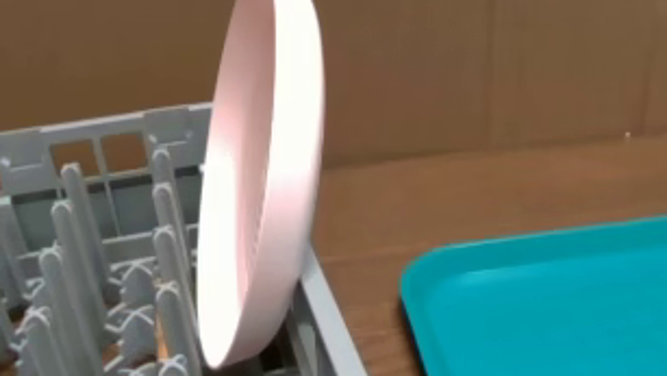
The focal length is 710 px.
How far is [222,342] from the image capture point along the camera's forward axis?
13.13 inches

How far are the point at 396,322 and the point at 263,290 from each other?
0.173 meters

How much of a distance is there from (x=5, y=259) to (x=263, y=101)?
0.202 meters

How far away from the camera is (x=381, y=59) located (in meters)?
0.592

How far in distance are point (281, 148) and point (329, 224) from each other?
288 millimetres

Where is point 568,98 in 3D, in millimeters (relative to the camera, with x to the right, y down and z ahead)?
(205, -77, 621)

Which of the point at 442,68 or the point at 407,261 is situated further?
the point at 442,68

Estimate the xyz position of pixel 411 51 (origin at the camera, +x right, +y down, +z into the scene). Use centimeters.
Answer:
(6.4, -11.1, 59.0)

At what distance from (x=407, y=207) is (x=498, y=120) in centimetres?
14.0

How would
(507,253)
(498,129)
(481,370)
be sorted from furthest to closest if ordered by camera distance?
(498,129), (507,253), (481,370)

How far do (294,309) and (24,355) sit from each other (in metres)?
0.115

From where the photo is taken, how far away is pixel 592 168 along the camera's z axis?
579 millimetres

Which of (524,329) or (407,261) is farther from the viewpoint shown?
(407,261)

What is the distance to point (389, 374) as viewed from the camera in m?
0.367

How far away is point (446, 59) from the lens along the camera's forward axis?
0.597 m

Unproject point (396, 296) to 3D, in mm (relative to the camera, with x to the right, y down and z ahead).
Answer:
(39, 68, 433)

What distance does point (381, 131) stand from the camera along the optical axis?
0.619 m

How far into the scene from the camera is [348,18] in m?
0.574

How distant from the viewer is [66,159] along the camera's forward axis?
484 millimetres

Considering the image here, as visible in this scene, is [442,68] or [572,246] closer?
[572,246]

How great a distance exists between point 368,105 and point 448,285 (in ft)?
0.729

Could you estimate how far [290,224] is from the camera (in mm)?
247

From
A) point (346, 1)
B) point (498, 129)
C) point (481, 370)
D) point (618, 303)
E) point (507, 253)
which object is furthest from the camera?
point (498, 129)
